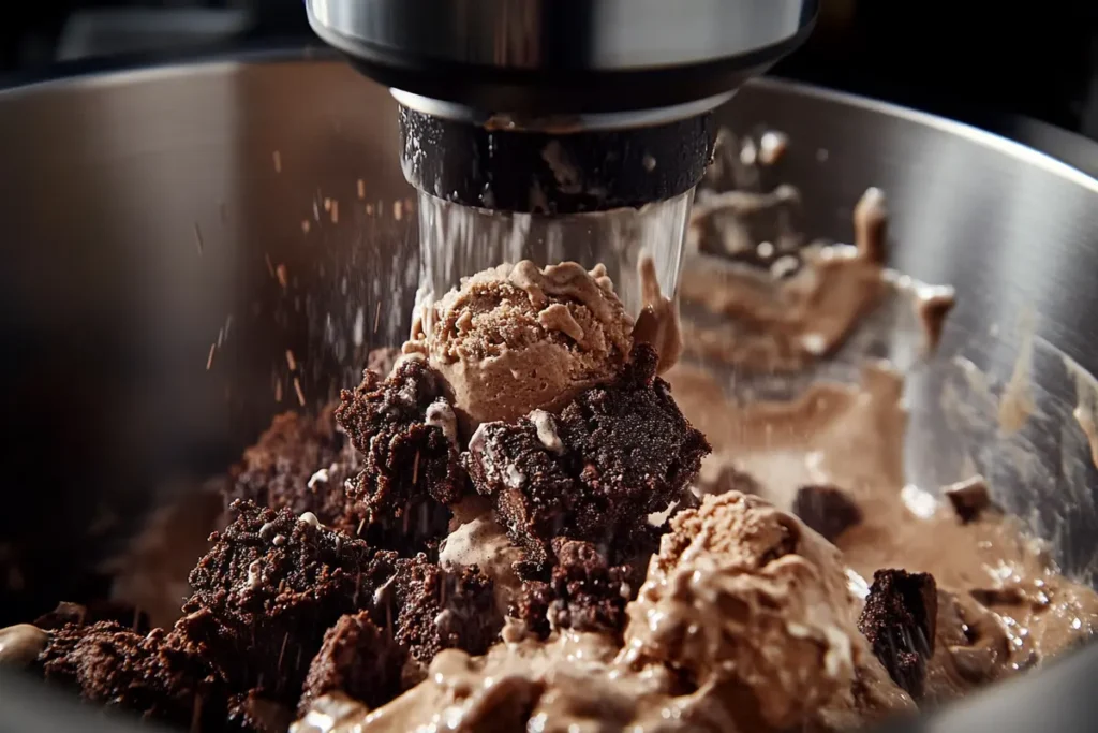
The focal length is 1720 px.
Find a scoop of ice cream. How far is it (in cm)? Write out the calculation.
Position in the image: (522, 337)
Endpoints: (406, 351), (628, 318)
Apparent size = sqrt((628 - 406)^2 + (351 - 318)^2) = 224 px
Actual size ≈ 5.0 cm
Depth = focal length * actual size / apparent size = 1720 * 5.0 / 224 = 38.4 cm
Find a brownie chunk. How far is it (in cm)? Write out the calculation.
Position in the image: (589, 463)
Endpoints: (492, 500), (687, 423)
Apparent size = sqrt((687 - 492)^2 + (500 - 423)^2) = 210 px
Actual size ≈ 4.5 cm
Depth = focal length * actual size / apparent size = 1720 * 4.5 / 210 = 36.9 cm
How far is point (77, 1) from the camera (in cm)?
56.7
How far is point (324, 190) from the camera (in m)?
0.472
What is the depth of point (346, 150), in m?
0.469
